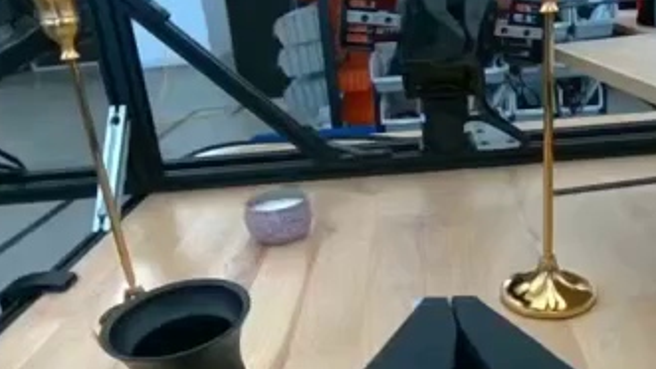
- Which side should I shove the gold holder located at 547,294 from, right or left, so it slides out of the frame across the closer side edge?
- Left.
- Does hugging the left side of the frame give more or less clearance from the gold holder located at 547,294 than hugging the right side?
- More.
